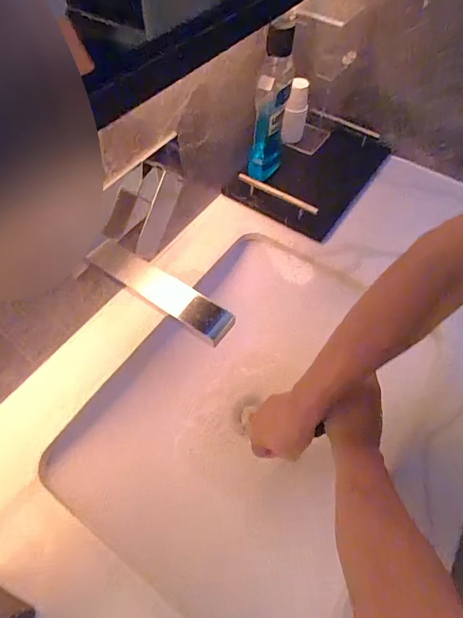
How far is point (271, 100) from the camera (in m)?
0.533
